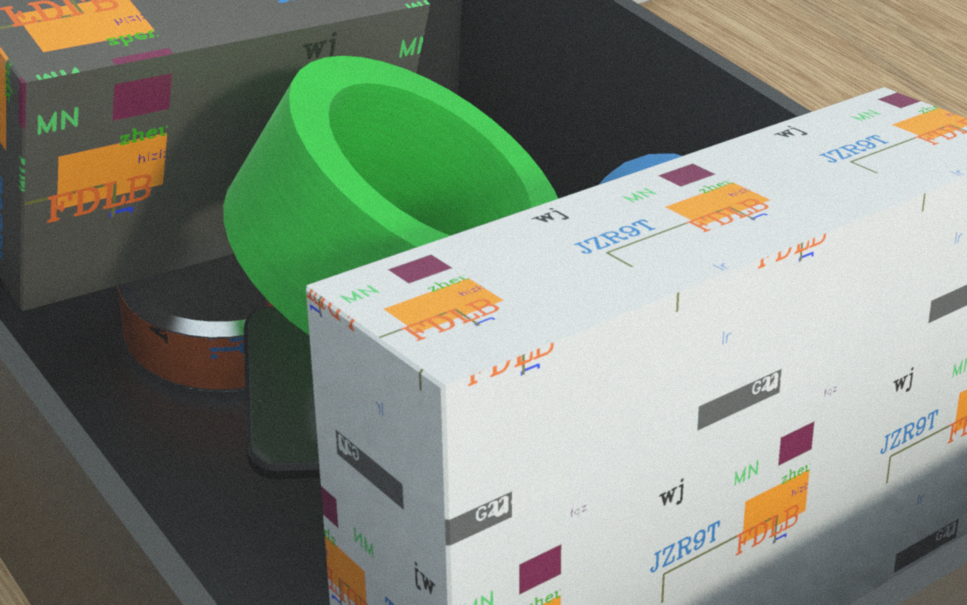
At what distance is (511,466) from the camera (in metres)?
0.383

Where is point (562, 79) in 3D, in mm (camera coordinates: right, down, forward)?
(34, -97, 703)

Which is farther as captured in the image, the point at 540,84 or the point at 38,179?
the point at 540,84

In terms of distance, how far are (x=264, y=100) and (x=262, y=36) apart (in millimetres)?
28

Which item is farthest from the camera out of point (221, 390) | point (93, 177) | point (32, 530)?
point (221, 390)

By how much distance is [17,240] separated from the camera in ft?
1.812

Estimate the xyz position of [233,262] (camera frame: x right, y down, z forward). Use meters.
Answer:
(-0.099, -0.016, 0.641)

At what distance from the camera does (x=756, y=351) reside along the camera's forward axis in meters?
0.423

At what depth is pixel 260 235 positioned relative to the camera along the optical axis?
1.659 ft

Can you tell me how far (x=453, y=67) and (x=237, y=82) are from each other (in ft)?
0.733

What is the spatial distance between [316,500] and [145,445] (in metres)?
0.071

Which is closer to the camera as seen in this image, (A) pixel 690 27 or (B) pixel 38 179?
(B) pixel 38 179

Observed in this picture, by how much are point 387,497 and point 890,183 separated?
0.166 meters

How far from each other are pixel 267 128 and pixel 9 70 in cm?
8.4

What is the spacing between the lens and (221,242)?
607mm

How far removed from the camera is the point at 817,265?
425mm

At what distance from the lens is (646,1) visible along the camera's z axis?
909mm

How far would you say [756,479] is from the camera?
0.446 meters

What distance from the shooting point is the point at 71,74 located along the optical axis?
0.515 m

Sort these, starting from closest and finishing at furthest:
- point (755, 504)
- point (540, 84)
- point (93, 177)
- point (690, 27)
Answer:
1. point (755, 504)
2. point (93, 177)
3. point (540, 84)
4. point (690, 27)

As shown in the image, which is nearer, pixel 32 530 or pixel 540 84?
pixel 32 530

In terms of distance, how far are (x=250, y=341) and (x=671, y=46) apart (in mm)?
208

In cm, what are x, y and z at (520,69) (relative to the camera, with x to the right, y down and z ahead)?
(1.7, -10.5, 72.7)
